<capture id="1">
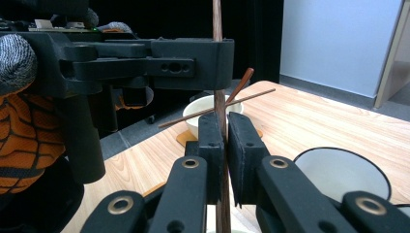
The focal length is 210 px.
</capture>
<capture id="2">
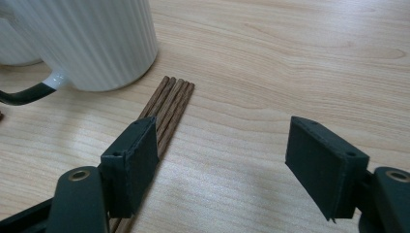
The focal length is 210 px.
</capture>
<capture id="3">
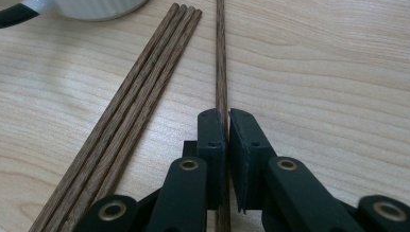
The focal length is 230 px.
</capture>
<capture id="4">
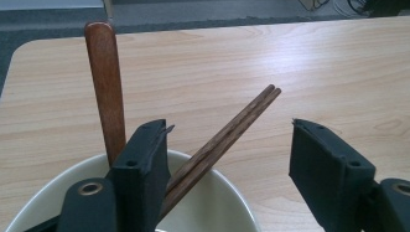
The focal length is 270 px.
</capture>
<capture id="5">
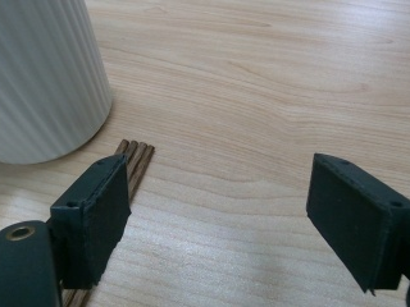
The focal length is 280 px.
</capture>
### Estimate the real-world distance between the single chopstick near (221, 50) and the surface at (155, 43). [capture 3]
~3.9 centimeters

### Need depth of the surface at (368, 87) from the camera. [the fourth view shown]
The camera is 31.1 centimeters from the surface at (368, 87).

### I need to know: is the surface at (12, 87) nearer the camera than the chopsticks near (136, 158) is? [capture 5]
yes

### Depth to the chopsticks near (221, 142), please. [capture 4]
15.3 centimeters or so.

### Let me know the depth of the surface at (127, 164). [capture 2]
6.5 centimeters.

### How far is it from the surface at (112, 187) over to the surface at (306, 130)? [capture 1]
My estimate is 38.9 centimeters.

